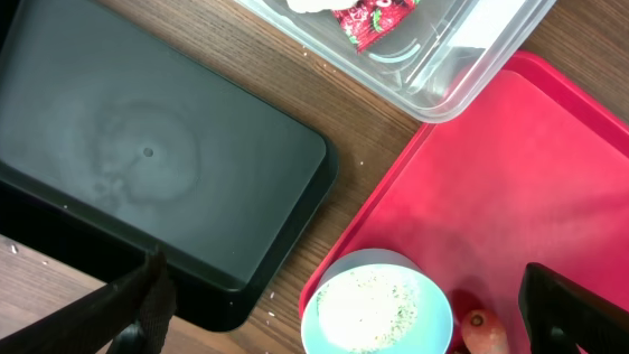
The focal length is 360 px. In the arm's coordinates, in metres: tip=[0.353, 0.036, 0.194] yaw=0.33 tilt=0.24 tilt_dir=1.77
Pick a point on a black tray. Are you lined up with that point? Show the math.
Black tray: pixel (146, 158)
Going straight down, the gripper lands at: (337, 139)
Offset right in the picture ≈ -0.154 m
Offset up in the picture ≈ -0.016 m
Picture right, in the arm's axes = (cos(yaw), sin(yaw)) = (cos(0.33), sin(0.33)) = (0.946, 0.324)
Picture up, in the arm's axes = (-sin(yaw), cos(yaw)) = (-0.324, 0.946)
Move = offset right × picture right + offset up × picture up = -0.154 × (0.946, 0.324) + (-0.016) × (-0.324, 0.946) = (-0.140, -0.065) m
Target = tip + move = (0.353, 0.036) + (-0.140, -0.065) = (0.213, -0.029) m
Distance to move = √((-0.140)² + (-0.065)²) = 0.154 m
Lined up (within 0.02 m)? 0.154 ≥ 0.02, so no
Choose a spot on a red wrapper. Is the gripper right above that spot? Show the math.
Red wrapper: pixel (372, 18)
Going straight down, the gripper lands at: (337, 139)
Offset right in the picture ≈ 0.024 m
Offset up in the picture ≈ 0.090 m
Picture right, in the arm's axes = (cos(yaw), sin(yaw)) = (cos(0.33), sin(0.33)) = (0.946, 0.324)
Picture up, in the arm's axes = (-sin(yaw), cos(yaw)) = (-0.324, 0.946)
Move = offset right × picture right + offset up × picture up = 0.024 × (0.946, 0.324) + 0.090 × (-0.324, 0.946) = (-0.006, 0.093) m
Target = tip + move = (0.353, 0.036) + (-0.006, 0.093) = (0.347, 0.129) m
Distance to move = √((-0.006)² + 0.093²) = 0.093 m
Lined up (within 0.02 m)? 0.093 ≥ 0.02, so no
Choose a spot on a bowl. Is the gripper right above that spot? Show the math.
Bowl: pixel (388, 259)
Going straight down, the gripper lands at: (337, 139)
Offset right in the picture ≈ 0.041 m
Offset up in the picture ≈ -0.093 m
Picture right, in the arm's axes = (cos(yaw), sin(yaw)) = (cos(0.33), sin(0.33)) = (0.946, 0.324)
Picture up, in the arm's axes = (-sin(yaw), cos(yaw)) = (-0.324, 0.946)
Move = offset right × picture right + offset up × picture up = 0.041 × (0.946, 0.324) + (-0.093) × (-0.324, 0.946) = (0.069, -0.075) m
Target = tip + move = (0.353, 0.036) + (0.069, -0.075) = (0.422, -0.039) m
Distance to move = √(0.069² + (-0.075)²) = 0.102 m
Lined up (within 0.02 m)? 0.102 ≥ 0.02, so no
